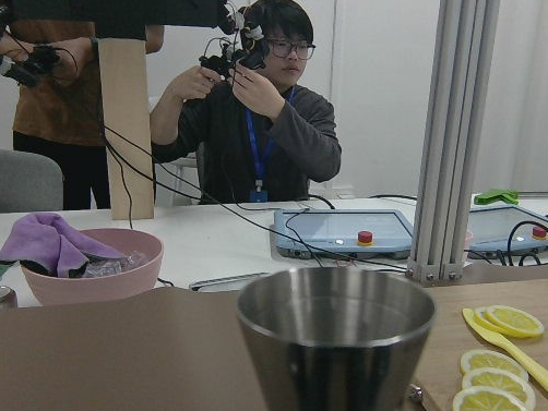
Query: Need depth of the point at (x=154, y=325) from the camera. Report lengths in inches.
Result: Approx. 21 inches
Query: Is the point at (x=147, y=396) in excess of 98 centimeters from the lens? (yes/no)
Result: No
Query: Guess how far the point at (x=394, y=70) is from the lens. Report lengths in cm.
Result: Approx. 260 centimeters
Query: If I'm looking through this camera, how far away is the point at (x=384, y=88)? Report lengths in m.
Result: Approx. 2.62 meters
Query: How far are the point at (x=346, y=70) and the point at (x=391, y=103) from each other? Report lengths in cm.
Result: Approx. 31 centimeters
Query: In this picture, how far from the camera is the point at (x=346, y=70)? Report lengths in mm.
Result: Approx. 2541 millimeters
